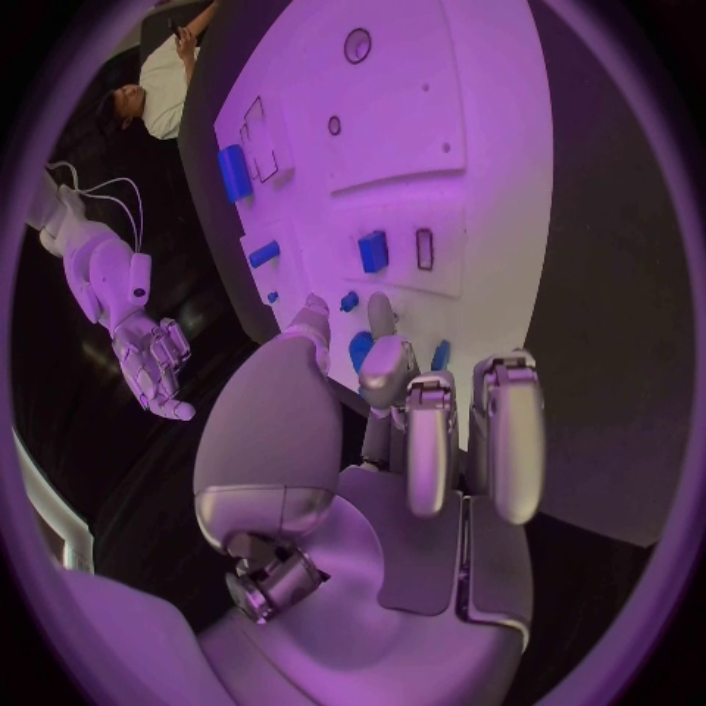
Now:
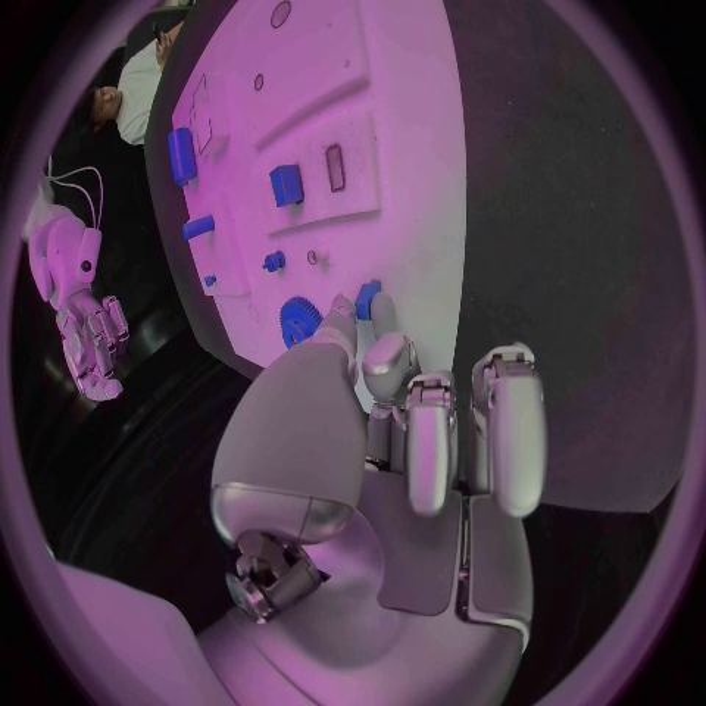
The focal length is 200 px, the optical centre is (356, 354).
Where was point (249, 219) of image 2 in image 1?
[320, 256]
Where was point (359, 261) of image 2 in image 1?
[435, 326]
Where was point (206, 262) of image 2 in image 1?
[268, 280]
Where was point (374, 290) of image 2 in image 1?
[447, 356]
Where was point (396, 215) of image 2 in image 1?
[473, 302]
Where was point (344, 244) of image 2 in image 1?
[423, 310]
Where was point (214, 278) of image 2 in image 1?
[276, 295]
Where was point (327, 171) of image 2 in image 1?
[415, 249]
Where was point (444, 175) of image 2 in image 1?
[520, 282]
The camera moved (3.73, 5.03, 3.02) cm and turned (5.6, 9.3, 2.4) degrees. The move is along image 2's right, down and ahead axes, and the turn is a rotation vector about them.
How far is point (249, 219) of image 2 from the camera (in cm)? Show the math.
Match in image 1: (320, 256)
Lens distortion: too large to triangulate
Depth by eye ≈ 17.5 cm
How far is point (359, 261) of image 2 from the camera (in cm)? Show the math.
Match in image 1: (435, 326)
Lens distortion: too large to triangulate
Depth by eye ≈ 14.3 cm
